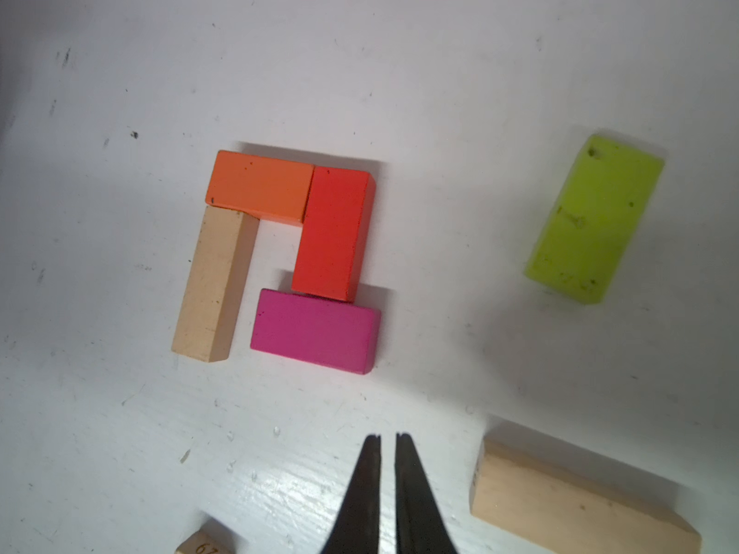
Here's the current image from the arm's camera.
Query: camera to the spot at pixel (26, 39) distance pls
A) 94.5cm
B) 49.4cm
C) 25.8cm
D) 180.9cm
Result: C)
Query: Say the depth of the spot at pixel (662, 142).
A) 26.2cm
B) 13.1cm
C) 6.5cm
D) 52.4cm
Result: B)
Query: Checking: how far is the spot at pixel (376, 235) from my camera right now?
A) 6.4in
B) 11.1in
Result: A)
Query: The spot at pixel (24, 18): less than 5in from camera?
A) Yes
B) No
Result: B)
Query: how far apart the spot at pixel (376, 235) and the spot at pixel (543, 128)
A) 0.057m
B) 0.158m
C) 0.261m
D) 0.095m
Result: D)
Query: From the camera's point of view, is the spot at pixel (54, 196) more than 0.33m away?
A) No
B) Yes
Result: A)
